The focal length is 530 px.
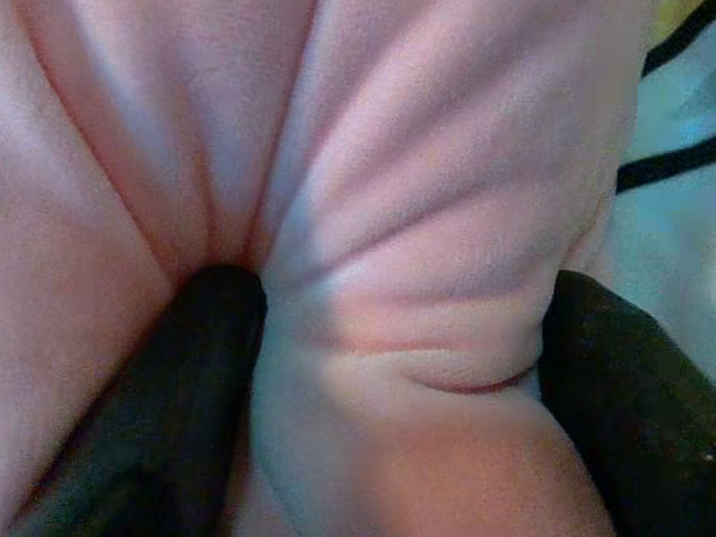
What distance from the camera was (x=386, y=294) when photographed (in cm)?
7.6

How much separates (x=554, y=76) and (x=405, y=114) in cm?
2.0

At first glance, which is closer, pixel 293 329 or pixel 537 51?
pixel 537 51

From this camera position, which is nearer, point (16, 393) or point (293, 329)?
point (16, 393)

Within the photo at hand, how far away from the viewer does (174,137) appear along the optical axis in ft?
0.230

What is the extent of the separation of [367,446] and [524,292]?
3.1cm

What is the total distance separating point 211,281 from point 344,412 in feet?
0.094

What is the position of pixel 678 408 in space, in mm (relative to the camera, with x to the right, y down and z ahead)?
(38, 17, 64)

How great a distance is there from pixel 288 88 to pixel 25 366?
48mm

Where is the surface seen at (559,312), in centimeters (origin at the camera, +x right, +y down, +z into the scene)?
(3.1, 0.7, 8.3)

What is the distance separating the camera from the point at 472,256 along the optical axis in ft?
0.239

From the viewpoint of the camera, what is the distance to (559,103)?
6.9 centimetres

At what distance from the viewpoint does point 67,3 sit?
5.9 cm

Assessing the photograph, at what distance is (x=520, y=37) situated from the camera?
2.48 inches

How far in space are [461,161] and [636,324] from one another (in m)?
0.035

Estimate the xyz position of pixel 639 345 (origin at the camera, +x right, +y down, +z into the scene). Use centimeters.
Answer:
(3.8, 1.0, 7.3)

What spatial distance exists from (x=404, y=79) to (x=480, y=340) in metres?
0.038

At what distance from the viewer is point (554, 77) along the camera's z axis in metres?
0.067

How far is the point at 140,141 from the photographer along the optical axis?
6.9cm

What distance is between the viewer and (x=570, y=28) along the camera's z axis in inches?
2.56
